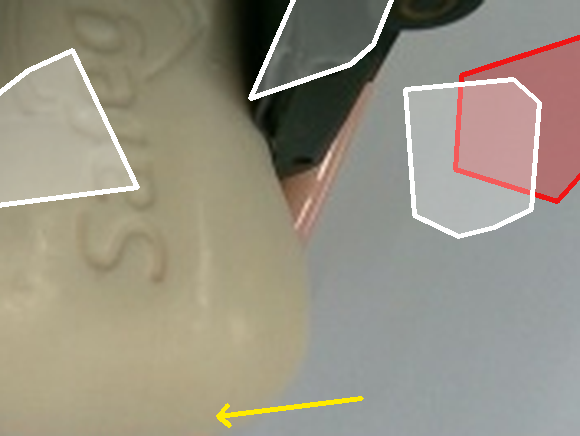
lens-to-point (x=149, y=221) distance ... 72 millimetres
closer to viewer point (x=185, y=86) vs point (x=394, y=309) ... point (x=185, y=86)
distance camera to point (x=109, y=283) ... 70 millimetres
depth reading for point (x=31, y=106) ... 72 millimetres
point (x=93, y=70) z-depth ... 73 millimetres
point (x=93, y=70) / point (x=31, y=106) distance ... 8 millimetres
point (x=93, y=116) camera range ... 72 millimetres
